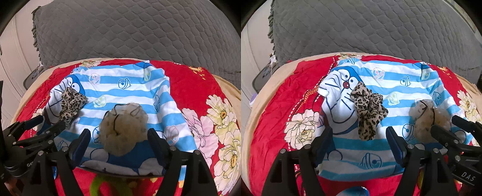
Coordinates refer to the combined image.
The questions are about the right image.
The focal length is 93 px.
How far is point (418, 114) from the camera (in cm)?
15.8
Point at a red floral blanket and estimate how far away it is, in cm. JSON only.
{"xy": [286, 102], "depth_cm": 19.4}
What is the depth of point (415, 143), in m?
0.15
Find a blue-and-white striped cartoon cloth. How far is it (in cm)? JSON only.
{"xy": [391, 87], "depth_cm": 23.1}
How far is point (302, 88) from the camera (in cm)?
22.6
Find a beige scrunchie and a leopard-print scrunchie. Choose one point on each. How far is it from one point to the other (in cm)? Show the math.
Beige scrunchie: at (426, 117), depth ≈ 13.7 cm
Leopard-print scrunchie: at (369, 111), depth ≈ 15.4 cm
Gap in the image plane ≈ 10.6 cm
Depth gap = 15.4 − 13.7 = 1.7 cm
Straight-line distance = √(gap in the image plane² + depth gap²) = √(10.6² + 1.7²) = 10.7 cm
